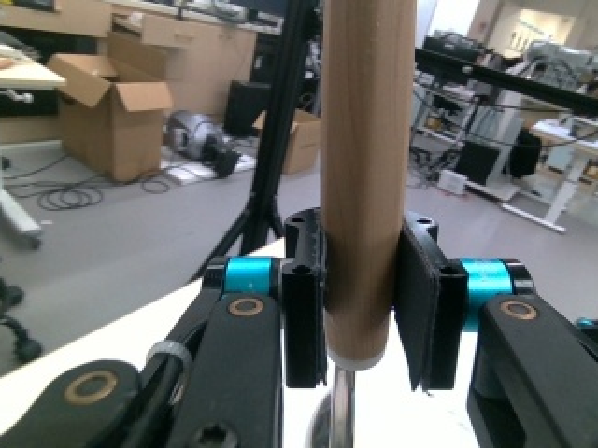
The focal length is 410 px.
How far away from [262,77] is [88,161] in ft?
5.86

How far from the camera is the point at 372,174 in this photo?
0.289 ft

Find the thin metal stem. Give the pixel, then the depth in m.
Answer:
[342,413], 0.112 m

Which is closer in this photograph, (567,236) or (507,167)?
(567,236)

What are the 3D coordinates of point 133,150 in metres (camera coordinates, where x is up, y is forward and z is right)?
(0.384, 2.145, -0.857)

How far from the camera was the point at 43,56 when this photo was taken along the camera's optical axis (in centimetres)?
225.2

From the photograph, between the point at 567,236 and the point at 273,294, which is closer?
the point at 273,294

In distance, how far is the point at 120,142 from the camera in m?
2.07

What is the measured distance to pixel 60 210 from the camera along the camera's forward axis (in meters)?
1.81

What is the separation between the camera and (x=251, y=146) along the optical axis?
313.3 cm

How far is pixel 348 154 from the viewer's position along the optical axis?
0.09 meters

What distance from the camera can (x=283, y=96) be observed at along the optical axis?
1394mm

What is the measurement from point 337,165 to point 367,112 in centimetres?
1.3

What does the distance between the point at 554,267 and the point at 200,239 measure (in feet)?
6.89

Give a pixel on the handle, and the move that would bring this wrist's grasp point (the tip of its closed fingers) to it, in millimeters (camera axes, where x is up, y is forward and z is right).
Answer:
[365, 168], offset (19, -25, -1)

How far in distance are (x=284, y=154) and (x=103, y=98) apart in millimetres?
1060

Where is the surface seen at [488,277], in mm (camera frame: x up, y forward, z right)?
(-11, 81, 39)

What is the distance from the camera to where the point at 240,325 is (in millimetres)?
67

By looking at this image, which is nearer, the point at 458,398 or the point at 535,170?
the point at 458,398
